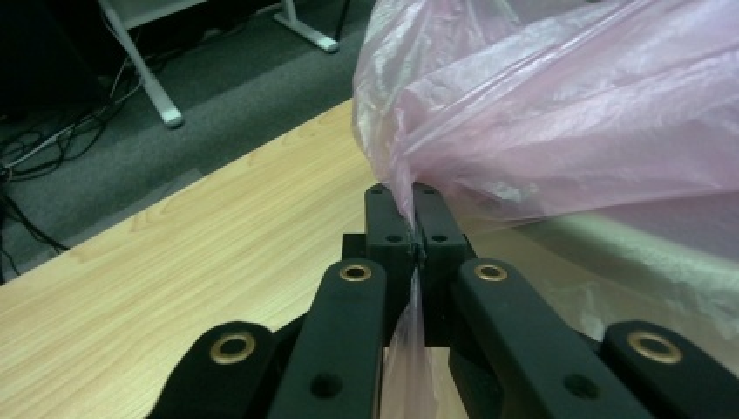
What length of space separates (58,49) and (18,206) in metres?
0.541

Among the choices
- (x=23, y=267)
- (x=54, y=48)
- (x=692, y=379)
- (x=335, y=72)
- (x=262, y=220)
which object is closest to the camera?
(x=692, y=379)

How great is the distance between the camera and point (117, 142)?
4.758 feet

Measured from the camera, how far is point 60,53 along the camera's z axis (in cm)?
123.8

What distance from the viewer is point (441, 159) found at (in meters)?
0.112

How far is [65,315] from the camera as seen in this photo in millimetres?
291

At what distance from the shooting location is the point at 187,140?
56.43 inches

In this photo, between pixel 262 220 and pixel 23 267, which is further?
pixel 23 267

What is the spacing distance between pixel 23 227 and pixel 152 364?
135.4 centimetres

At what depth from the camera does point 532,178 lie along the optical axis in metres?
0.115

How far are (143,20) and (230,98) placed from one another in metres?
0.446

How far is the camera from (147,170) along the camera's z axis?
134.2 cm

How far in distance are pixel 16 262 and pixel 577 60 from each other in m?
1.529

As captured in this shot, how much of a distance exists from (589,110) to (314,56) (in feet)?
5.911

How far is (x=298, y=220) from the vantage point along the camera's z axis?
1.092 feet

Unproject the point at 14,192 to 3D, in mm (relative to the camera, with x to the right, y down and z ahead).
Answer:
(-1237, -58, 1308)

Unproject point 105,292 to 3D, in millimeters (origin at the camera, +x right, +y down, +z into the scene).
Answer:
(-212, 66, 301)

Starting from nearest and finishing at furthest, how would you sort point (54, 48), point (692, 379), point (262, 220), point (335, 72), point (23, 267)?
point (692, 379) < point (262, 220) < point (23, 267) < point (54, 48) < point (335, 72)

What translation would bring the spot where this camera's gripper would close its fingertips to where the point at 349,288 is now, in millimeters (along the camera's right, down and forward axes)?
(-13, 7, -44)

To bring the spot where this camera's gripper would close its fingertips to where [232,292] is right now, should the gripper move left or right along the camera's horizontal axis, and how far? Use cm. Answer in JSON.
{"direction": "left", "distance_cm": 11.6}

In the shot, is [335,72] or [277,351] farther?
[335,72]

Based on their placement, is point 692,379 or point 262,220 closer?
point 692,379

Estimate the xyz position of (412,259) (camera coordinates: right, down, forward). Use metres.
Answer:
(0.009, 0.011, 0.084)

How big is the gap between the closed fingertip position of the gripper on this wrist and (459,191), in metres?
0.023

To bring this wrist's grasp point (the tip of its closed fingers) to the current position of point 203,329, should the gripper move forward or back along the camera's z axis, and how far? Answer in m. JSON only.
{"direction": "forward", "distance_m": 0.162}

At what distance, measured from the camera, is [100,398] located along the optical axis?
0.822 feet

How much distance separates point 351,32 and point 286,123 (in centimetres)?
72.2
